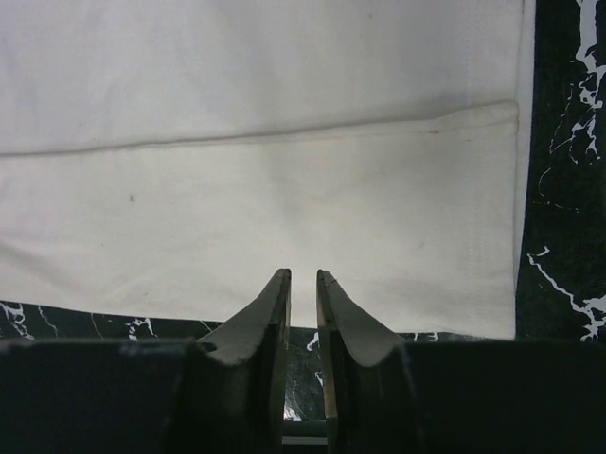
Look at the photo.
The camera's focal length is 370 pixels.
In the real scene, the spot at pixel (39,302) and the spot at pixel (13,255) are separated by 4 centimeters, point to point.
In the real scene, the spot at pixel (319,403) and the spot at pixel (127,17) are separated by 28 centimeters, point to point.
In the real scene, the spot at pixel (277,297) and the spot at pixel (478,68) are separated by 14 centimeters, point to point.
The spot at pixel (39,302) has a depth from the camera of 31 centimeters.
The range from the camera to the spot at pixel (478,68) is 17 centimeters.
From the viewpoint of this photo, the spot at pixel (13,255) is 29 centimeters away.
